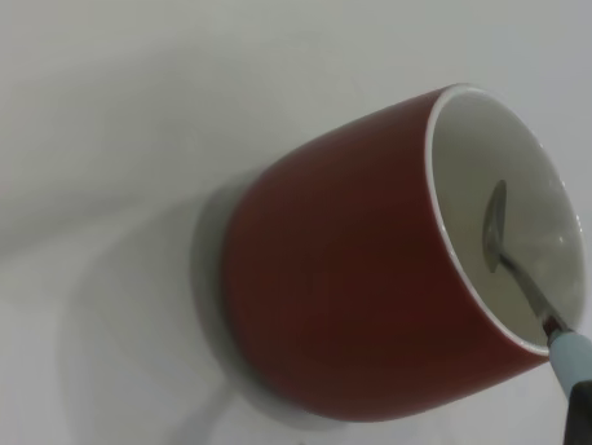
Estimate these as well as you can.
**Question:** Compute the norm of the vector from the point at (40, 167) to the red cup @ (354, 280).
A. 95mm B. 161mm
**Answer:** A

**Question:** Compute the norm of the vector from the point at (440, 131) to the point at (1, 10).
A. 286mm B. 134mm
**Answer:** B

**Question:** Compute the norm of the vector from the point at (366, 357) to the point at (575, 195).
A. 631mm B. 299mm
**Answer:** B

**Question:** Compute the norm of the vector from the point at (568, 215) to the point at (285, 327).
A. 102mm B. 344mm C. 187mm D. 55mm
**Answer:** A

